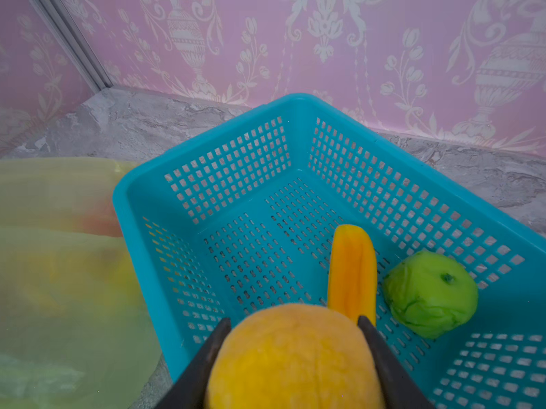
depth separation the green fruit at (430, 294) to the long yellow-orange fruit at (352, 269): 39 millimeters
pixel (90, 30) depth from viewpoint: 560 millimeters
closer one (pixel (407, 219), the round orange-yellow fruit at (292, 357)): The round orange-yellow fruit at (292, 357)
camera range to pixel (375, 36): 335 millimeters
pixel (334, 92) distance from viewpoint: 424 millimeters
